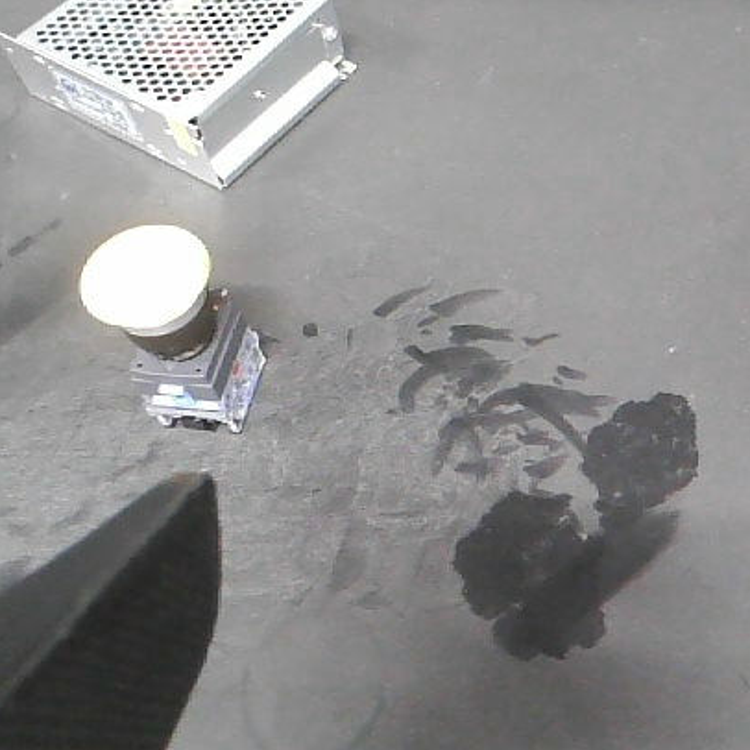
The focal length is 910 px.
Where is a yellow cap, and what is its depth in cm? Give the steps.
Location: (141, 281)
Edge pixels: (80, 278), (207, 278)
Span in pixels = 207 - 80 = 127 px
Physical span: about 3.9 cm
Depth = focal length * physical span / span in pixels = 910 * 3.9 / 127 = 27.9 cm
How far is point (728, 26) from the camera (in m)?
0.464
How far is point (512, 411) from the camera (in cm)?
33.9
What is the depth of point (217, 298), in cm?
32.4
